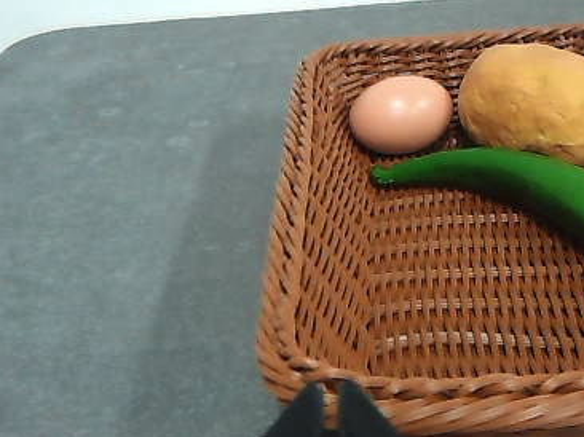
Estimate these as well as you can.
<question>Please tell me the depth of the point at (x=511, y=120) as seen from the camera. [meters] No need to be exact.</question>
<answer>0.36</answer>
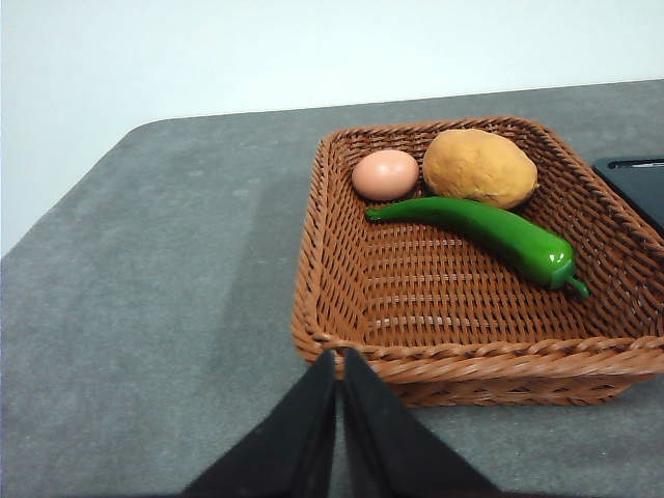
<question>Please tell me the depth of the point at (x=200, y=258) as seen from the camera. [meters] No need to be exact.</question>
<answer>0.38</answer>
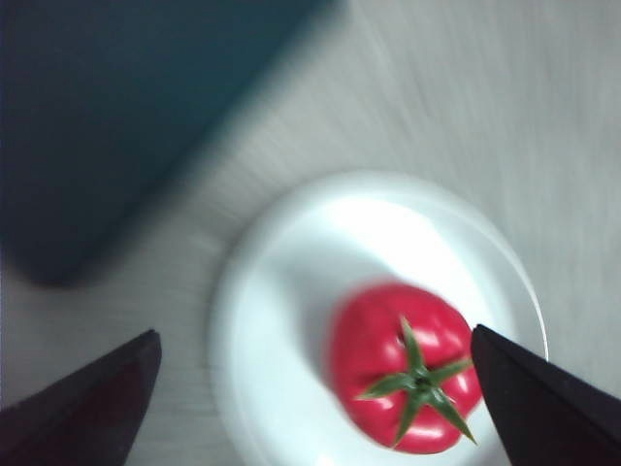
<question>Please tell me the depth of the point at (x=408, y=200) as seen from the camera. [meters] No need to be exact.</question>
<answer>0.27</answer>
